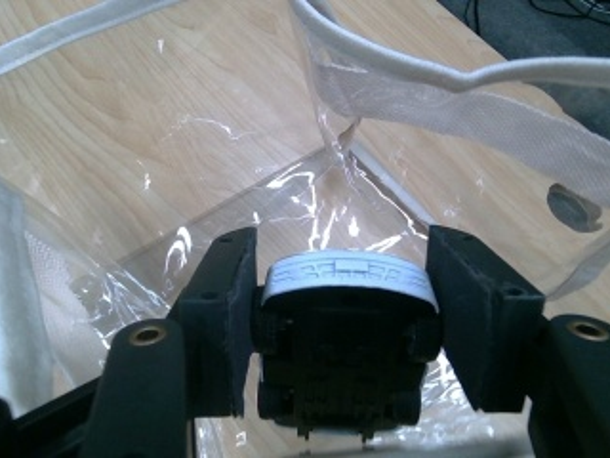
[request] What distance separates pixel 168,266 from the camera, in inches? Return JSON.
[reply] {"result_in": 11.3}
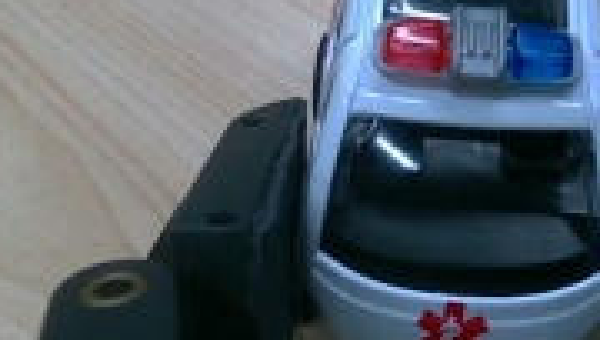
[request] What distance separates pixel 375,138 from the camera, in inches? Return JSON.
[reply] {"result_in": 3.2}
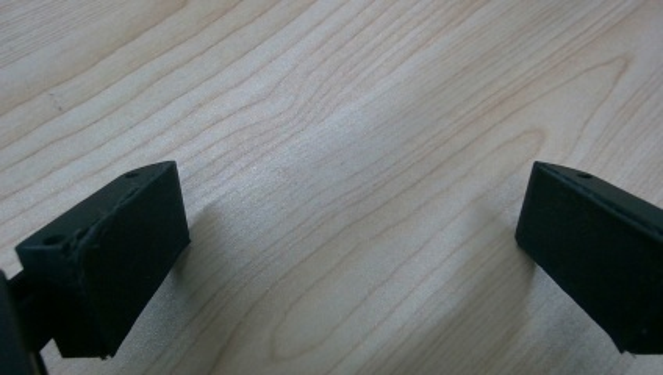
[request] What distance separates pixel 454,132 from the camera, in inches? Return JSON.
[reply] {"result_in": 4.2}
